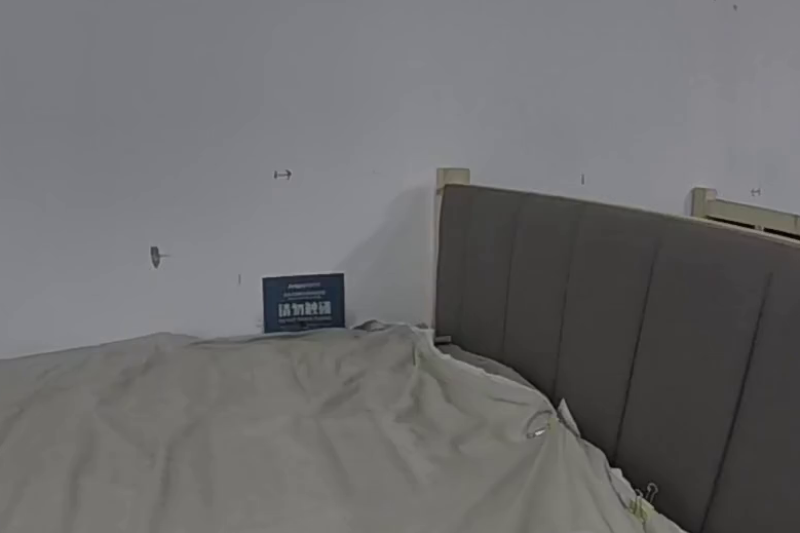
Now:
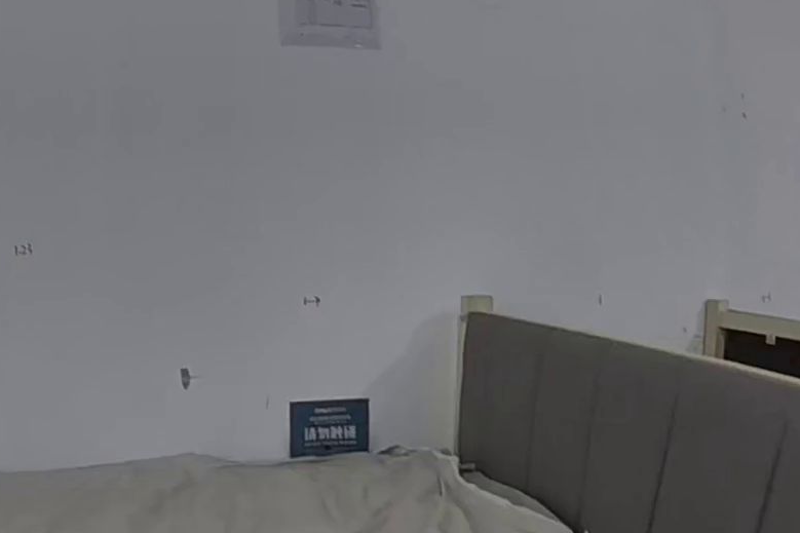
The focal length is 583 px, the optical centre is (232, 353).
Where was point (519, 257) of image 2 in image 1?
[496, 132]
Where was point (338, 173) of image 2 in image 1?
[306, 45]
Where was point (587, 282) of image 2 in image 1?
[569, 162]
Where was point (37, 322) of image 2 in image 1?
[3, 209]
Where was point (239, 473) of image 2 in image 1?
[210, 349]
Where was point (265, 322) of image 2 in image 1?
[235, 198]
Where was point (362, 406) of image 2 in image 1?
[336, 281]
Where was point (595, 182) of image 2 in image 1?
[576, 60]
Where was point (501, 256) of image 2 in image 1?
[478, 131]
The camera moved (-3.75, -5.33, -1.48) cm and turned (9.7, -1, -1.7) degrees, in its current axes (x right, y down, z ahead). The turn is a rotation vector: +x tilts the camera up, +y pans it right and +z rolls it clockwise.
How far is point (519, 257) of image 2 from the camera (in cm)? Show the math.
Same point in image 1: (496, 132)
Lens distortion: too large to triangulate
Depth by eye ~ 122.8 cm
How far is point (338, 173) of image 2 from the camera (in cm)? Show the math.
Same point in image 1: (306, 45)
Lens distortion: too large to triangulate
Depth by eye ~ 118.5 cm
